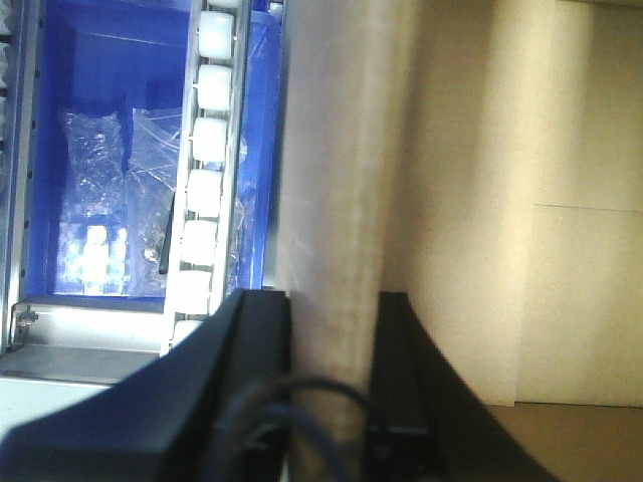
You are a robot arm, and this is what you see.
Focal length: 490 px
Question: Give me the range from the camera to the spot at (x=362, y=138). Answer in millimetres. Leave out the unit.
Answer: 73

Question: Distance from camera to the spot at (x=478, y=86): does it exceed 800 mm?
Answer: No.

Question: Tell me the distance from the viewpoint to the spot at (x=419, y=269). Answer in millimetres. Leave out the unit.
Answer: 332

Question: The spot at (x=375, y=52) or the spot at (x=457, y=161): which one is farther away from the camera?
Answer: spot at (x=457, y=161)

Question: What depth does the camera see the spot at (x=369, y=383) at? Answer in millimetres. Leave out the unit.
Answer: 85

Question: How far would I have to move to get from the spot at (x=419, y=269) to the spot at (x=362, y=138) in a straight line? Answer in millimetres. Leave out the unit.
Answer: 271

